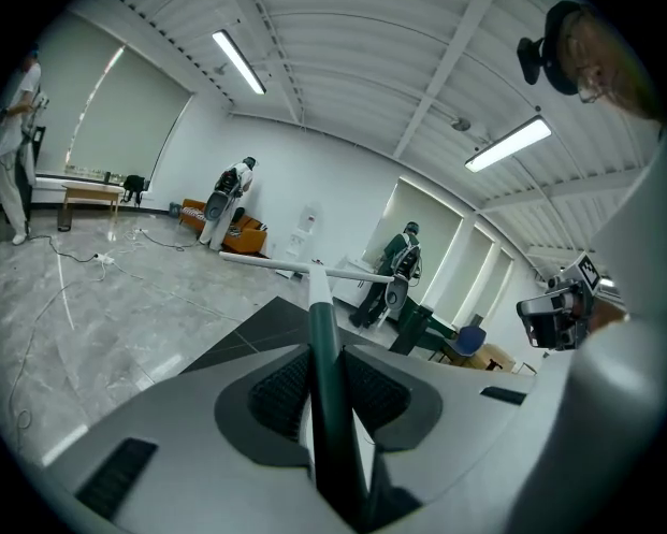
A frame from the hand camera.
Input: Report the depth value at the spot at (270,280). (in feet) Round it. Format: JSON
Output: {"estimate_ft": 8}
Input: In this picture, how far from the camera is the spot at (313,175), in feet? Round it. Format: JSON
Output: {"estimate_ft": 9}
Input: Calculate the distance from the spot at (313,175) to the spot at (270,280). (in feet) Round it. Format: JSON
Output: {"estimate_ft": 7}
Input: What depth does the camera see the spot at (351,290) at, in feet? Round it. Format: JSON
Output: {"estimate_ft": 8}
Input: What is the depth value of the spot at (200,260), in feet? Round it. Format: JSON
Output: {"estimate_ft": 6}
Input: Identify the one closer to the camera: the spot at (213,338) or the spot at (284,171). Format: JSON
Output: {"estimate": "spot at (213,338)"}
